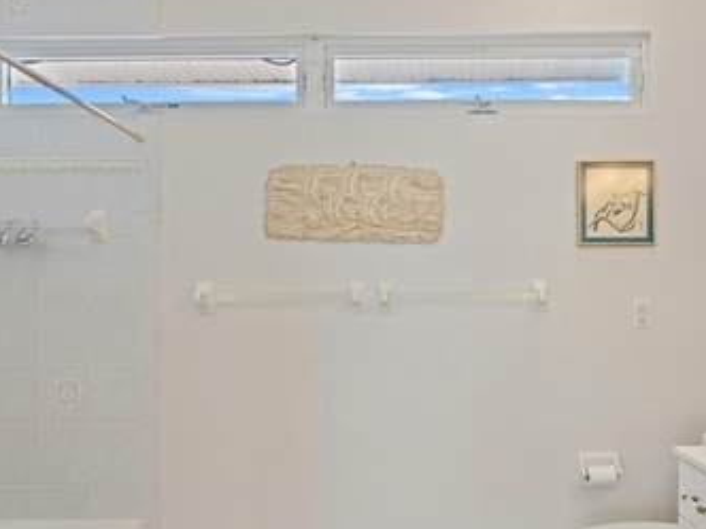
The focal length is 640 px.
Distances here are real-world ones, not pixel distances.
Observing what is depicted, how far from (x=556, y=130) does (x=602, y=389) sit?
1.01 metres

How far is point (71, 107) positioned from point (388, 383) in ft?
5.30

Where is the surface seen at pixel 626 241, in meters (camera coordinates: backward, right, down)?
(-2.33, 1.04, -0.09)

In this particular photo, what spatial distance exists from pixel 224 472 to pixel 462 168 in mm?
1486

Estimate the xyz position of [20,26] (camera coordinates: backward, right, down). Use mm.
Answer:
(-2751, -1254, -901)

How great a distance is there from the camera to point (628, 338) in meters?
2.31

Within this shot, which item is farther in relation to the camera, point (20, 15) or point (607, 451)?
point (20, 15)

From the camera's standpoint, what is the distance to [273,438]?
8.10 feet

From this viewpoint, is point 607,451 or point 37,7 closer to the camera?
point 607,451

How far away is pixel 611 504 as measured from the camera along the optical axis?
7.40ft

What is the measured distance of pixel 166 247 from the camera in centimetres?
259

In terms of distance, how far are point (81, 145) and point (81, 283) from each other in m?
0.53

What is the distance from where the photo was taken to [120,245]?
103 inches

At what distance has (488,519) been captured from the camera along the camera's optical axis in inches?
91.5

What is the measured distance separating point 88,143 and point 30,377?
0.92 m

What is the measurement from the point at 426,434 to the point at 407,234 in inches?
30.3

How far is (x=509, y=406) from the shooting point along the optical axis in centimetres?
235

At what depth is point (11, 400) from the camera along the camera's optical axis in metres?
2.61

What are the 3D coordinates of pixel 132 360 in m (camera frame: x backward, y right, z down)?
(-2.57, -0.83, 0.38)

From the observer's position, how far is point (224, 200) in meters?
2.57
